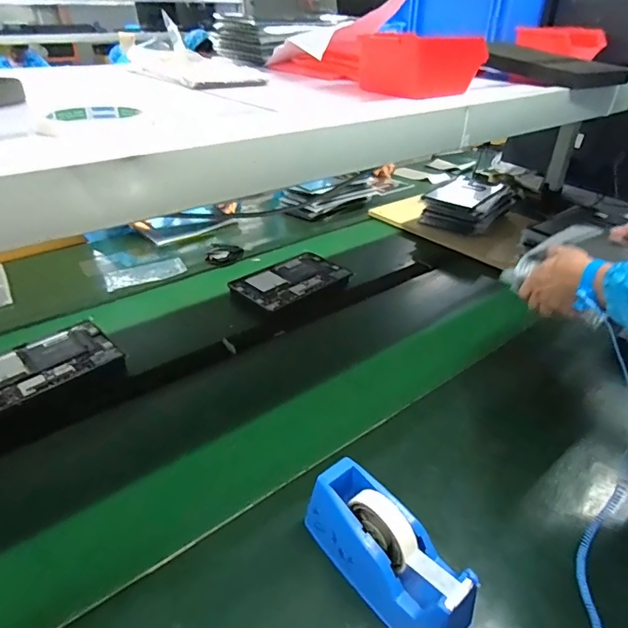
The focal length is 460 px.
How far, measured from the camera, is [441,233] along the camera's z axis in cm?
134.1

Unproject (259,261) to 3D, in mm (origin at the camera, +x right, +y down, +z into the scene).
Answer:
(-144, -137, 1218)

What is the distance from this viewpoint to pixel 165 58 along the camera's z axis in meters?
0.877

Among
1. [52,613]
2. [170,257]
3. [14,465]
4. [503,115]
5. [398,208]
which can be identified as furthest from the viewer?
[398,208]

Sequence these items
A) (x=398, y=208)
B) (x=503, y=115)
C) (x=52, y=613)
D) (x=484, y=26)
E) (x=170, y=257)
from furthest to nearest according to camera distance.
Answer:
(x=398, y=208), (x=170, y=257), (x=484, y=26), (x=503, y=115), (x=52, y=613)

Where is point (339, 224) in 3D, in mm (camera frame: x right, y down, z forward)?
(81, -285, 1460)

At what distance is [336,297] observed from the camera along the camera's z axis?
1.055m

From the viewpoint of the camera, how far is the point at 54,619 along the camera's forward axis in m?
0.506

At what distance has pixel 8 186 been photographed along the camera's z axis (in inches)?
11.78

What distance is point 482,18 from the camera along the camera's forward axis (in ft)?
3.168

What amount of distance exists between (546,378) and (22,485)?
3.132 feet

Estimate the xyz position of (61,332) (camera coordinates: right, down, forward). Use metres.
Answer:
(-0.487, 0.035, 0.899)

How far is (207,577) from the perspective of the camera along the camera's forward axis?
530 mm

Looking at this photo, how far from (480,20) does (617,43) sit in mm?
293

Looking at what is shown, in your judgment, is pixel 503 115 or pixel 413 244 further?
pixel 413 244

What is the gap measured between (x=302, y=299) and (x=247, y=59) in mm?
484

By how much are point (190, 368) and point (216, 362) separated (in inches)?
1.89

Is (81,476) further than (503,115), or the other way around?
(81,476)

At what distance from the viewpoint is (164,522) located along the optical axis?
0.585 meters

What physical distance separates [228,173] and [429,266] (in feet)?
3.018

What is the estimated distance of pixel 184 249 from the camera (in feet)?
4.345

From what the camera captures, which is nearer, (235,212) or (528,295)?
(528,295)

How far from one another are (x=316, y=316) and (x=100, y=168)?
2.339 feet
